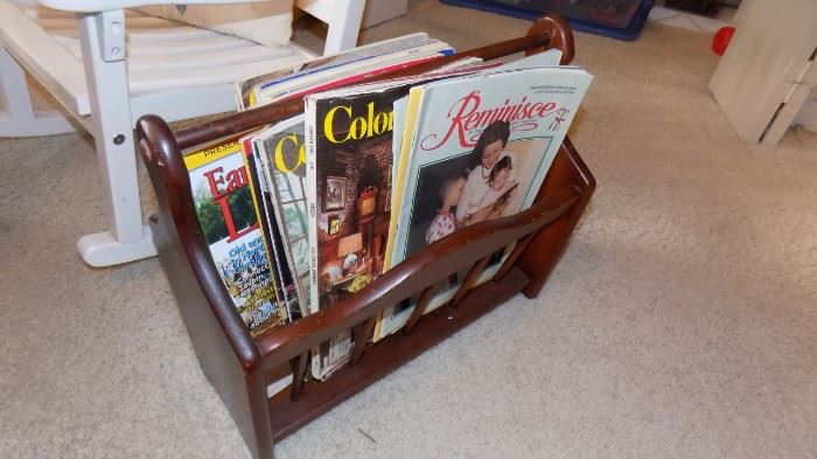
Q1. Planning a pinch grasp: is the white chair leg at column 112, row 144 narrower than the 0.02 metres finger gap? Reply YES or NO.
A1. NO

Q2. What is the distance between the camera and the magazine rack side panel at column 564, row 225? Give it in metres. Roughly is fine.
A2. 0.98

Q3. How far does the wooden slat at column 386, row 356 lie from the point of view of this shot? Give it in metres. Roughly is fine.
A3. 0.92

